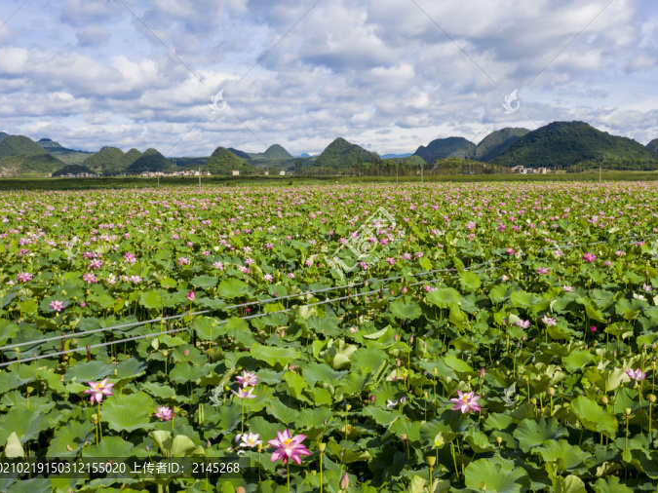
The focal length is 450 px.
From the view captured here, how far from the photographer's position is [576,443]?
2.35m

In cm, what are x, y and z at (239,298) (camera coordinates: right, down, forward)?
(-100, 59, 518)

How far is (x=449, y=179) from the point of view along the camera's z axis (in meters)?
66.9

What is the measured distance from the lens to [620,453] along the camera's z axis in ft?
7.04

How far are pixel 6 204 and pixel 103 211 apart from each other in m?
4.30

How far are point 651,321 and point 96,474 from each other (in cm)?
438

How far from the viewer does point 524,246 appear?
25.3ft

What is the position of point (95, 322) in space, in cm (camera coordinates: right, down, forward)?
(-205, 67, 414)

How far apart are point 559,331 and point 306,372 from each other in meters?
2.19

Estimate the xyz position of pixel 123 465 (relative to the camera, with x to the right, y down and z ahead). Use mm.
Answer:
(-1004, 1078, 2295)

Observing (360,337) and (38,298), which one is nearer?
(360,337)

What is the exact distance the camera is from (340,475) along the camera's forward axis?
2.18 m

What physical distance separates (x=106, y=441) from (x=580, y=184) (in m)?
32.3

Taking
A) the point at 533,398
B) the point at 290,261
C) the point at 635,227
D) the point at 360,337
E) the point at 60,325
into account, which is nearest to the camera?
the point at 533,398

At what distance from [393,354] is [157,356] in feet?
5.85

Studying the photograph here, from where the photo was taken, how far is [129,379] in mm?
3099

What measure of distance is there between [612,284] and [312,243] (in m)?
4.81

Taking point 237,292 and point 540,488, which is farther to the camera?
point 237,292

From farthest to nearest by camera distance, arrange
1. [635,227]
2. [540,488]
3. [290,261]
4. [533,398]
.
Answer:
[635,227] > [290,261] > [533,398] > [540,488]

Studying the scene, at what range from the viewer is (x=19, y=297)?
5172 mm

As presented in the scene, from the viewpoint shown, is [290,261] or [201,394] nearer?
[201,394]

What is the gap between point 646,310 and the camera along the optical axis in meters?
3.97

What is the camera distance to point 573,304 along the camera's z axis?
4.34 meters
